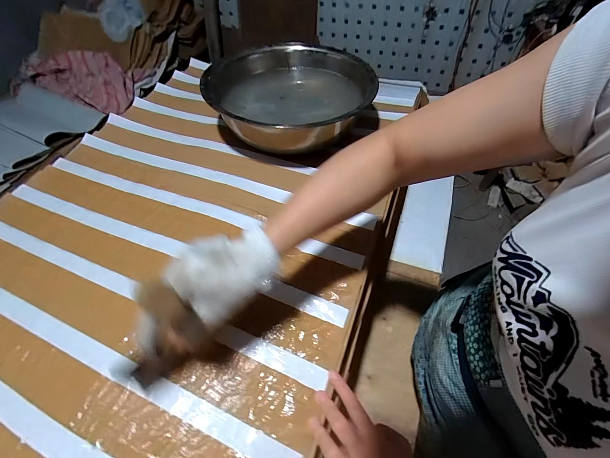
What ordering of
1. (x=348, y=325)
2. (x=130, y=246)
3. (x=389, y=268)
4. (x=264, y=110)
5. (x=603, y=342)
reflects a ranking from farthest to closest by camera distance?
(x=389, y=268)
(x=264, y=110)
(x=130, y=246)
(x=348, y=325)
(x=603, y=342)

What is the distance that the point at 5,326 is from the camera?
1.294 ft

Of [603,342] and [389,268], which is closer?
[603,342]

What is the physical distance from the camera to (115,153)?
0.63 m

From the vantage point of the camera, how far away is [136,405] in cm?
32.9

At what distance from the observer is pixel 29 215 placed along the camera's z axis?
523mm

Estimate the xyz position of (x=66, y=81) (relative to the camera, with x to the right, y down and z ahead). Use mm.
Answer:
(-1198, -741, 1415)

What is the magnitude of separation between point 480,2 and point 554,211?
303 millimetres

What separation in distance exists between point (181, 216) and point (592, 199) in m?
0.52

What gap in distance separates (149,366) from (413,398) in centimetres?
49.6

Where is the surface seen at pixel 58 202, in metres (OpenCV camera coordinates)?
(-0.475, -0.051, 0.542)

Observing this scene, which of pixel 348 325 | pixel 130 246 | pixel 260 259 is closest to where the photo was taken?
pixel 260 259

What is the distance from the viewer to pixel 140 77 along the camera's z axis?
1572mm

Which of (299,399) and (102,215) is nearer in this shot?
(299,399)

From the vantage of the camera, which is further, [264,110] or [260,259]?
[264,110]

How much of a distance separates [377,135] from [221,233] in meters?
0.30

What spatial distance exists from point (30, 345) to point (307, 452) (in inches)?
15.16

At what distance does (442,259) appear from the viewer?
2.749ft

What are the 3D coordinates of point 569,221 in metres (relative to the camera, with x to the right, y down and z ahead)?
(0.185, -0.005, 0.196)

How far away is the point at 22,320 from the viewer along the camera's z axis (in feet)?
1.31

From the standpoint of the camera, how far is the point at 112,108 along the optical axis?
1436mm

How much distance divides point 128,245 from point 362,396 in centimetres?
52.3

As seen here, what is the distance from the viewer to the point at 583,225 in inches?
7.33
